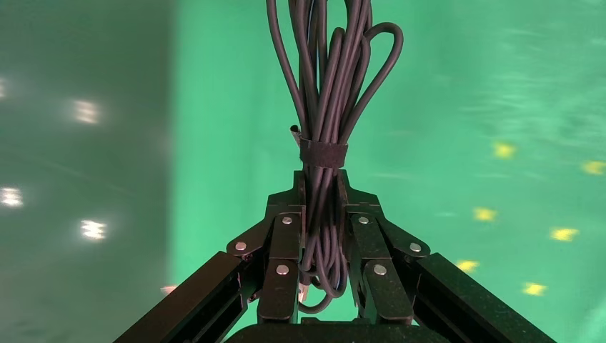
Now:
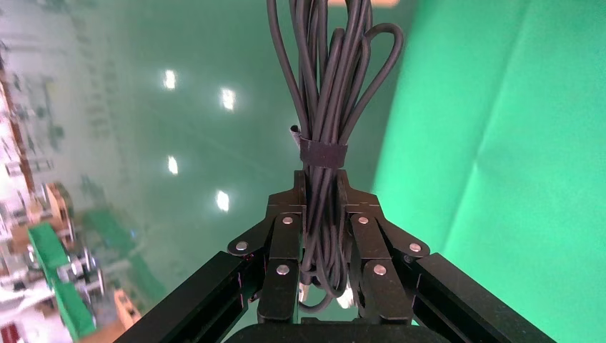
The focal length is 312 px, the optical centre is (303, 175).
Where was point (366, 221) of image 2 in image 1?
on the gripper
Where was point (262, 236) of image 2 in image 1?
on the gripper
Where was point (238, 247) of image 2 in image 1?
on the gripper
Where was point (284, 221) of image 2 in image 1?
on the gripper
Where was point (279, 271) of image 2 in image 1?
on the gripper
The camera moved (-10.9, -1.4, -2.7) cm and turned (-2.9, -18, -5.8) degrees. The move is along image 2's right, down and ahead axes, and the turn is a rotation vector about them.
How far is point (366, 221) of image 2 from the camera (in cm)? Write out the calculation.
Same point in image 1: it moves with the camera, so can't triangulate
Estimated depth ≈ 12.2 cm
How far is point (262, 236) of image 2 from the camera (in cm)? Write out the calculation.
Same point in image 1: it moves with the camera, so can't triangulate
Estimated depth ≈ 11.5 cm
